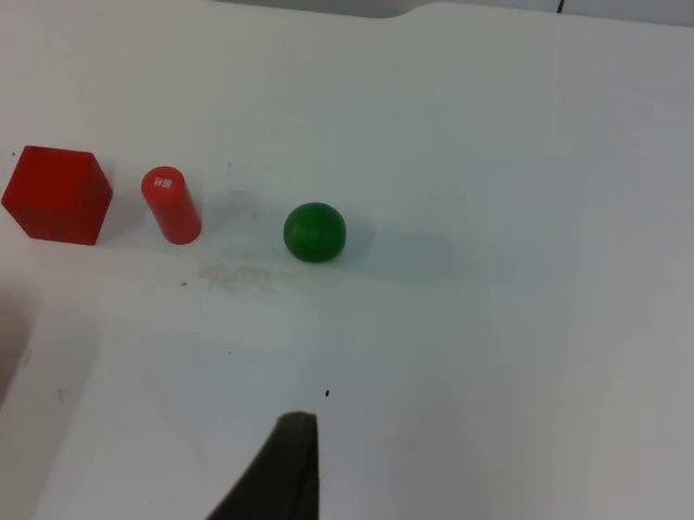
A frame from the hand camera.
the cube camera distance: 451 mm
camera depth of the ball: 455 mm
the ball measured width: 43 mm
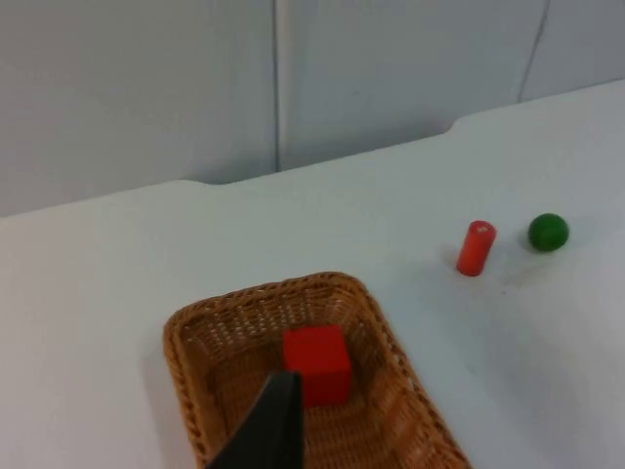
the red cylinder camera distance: 636 mm
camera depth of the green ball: 675 mm
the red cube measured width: 51 mm
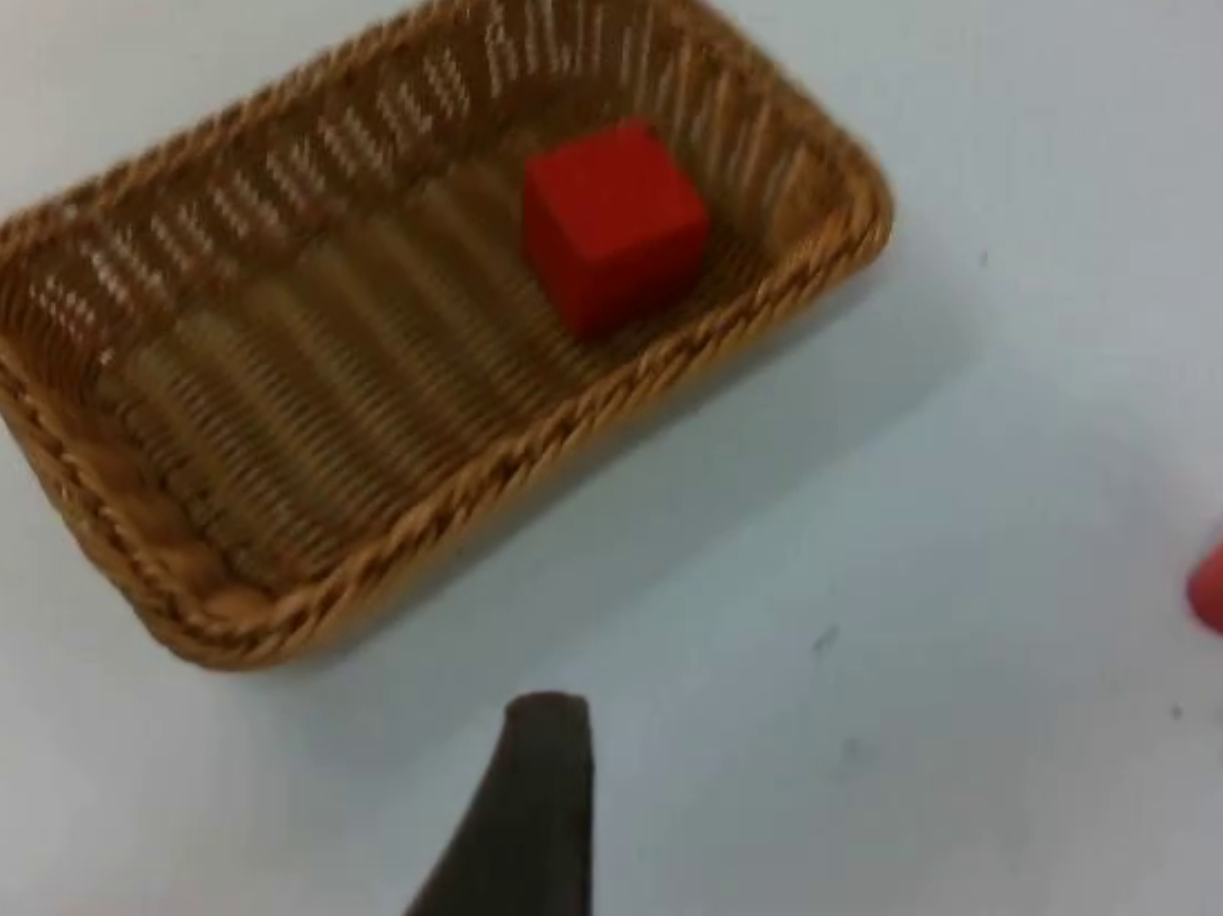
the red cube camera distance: 466 mm
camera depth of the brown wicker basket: 500 mm
